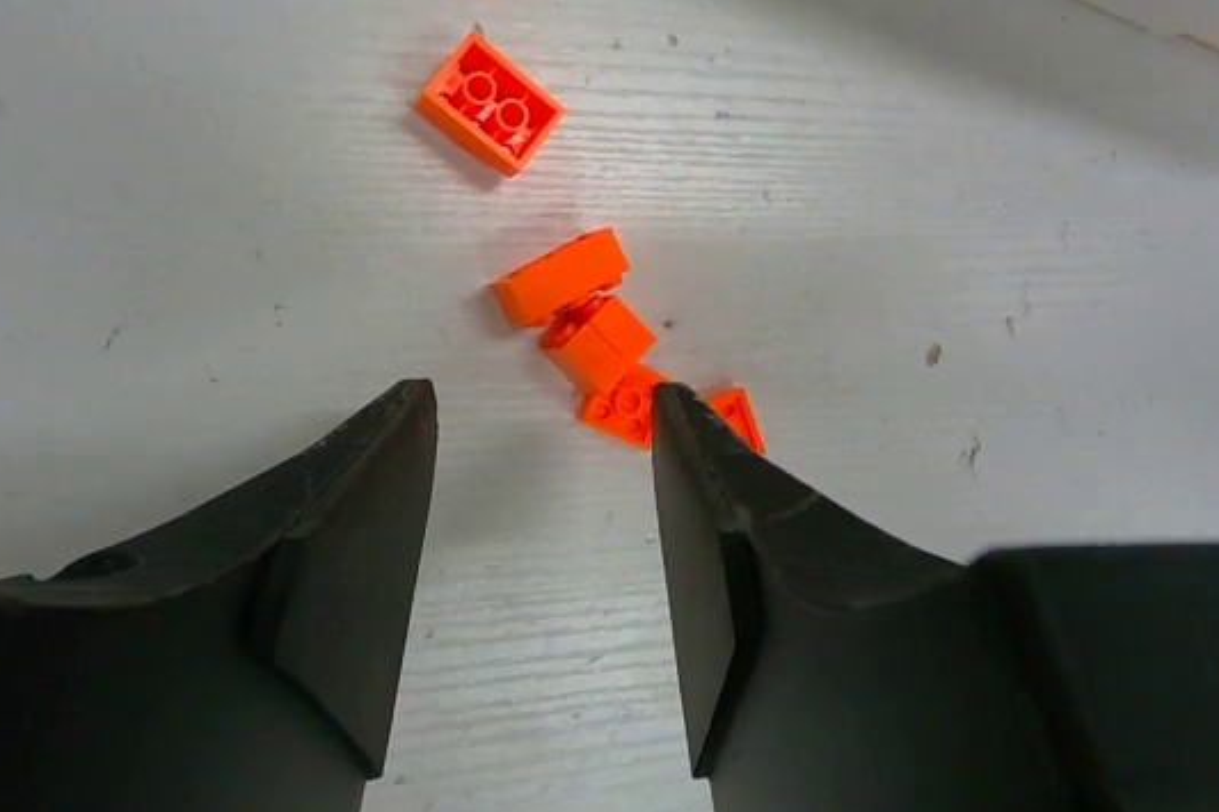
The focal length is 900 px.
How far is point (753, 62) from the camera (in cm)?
20.4
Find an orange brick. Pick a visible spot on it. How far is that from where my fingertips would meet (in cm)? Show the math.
Where the fingertips would meet: at (555, 401), depth ≈ 14.9 cm
Orange brick: at (588, 266), depth ≈ 17.5 cm
Forward = object depth − fingertip depth = 17.5 − 14.9 = 2.6 cm
Right of the fingertips ≈ 0.5 cm
Down from the fingertips ≈ -2.3 cm
Distance = √(forward² + right² + down²) = √(2.6² + 0.5² + (-2.3)²) = 3.5 cm
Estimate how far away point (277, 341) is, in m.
0.170
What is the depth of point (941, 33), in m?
0.220
